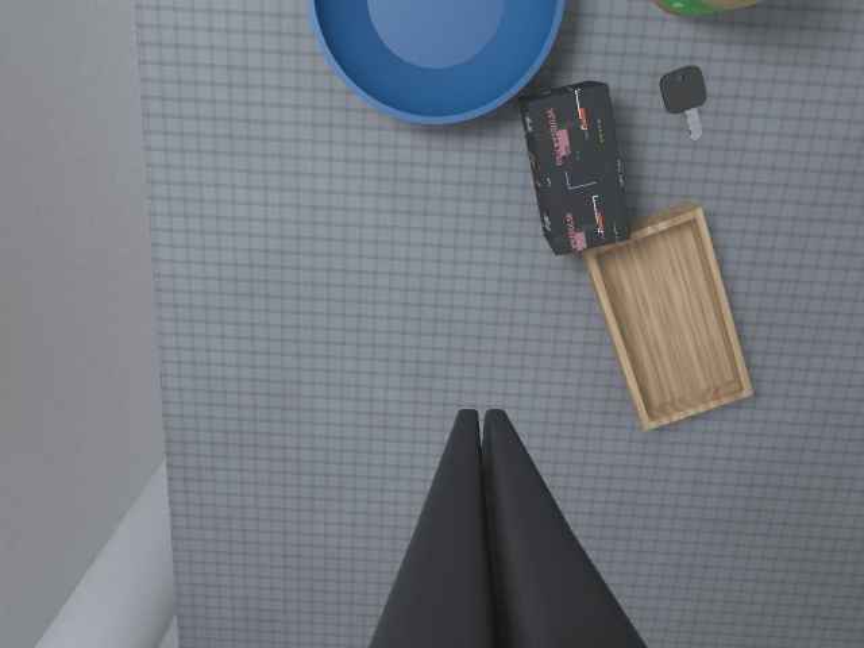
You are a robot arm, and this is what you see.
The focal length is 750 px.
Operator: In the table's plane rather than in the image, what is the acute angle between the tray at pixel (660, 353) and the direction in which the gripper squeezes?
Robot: 68°
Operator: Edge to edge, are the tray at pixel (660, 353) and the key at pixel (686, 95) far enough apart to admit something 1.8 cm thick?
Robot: Yes
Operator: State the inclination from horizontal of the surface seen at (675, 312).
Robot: 0°
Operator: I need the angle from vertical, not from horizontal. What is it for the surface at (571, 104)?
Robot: 90°
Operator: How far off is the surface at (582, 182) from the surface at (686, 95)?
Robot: 9.2 cm
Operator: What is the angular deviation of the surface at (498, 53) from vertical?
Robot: 46°
